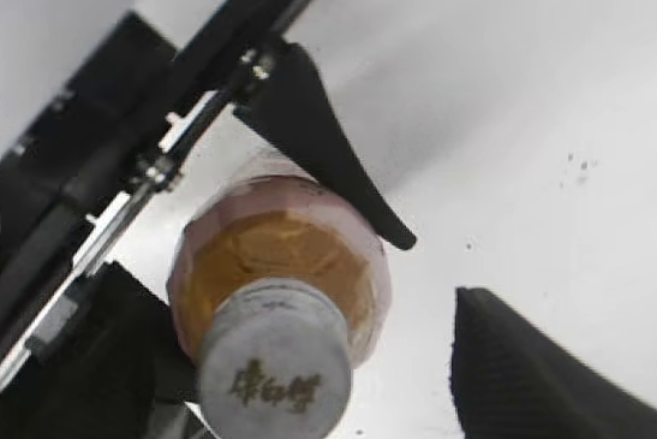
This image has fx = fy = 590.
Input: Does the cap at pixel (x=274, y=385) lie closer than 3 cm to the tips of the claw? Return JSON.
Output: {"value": true}
